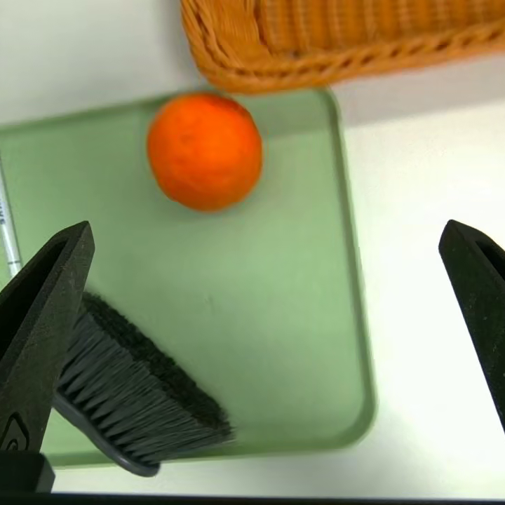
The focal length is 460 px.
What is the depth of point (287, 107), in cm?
33.1
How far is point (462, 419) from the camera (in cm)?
31.8
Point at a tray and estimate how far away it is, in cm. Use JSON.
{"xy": [233, 283], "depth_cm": 33.9}
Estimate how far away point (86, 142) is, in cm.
35.3
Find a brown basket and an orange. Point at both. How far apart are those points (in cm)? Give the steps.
Brown basket: pixel (270, 44), depth: about 32.4 cm
Orange: pixel (205, 144), depth: about 26.5 cm
Gap across the image: about 9.7 cm
Depth gap = 32.4 - 26.5 = 5.9 cm
Distance = sqrt(gap across the image^2 + depth gap^2) = sqrt(9.7^2 + 5.9^2) = 11.4 cm
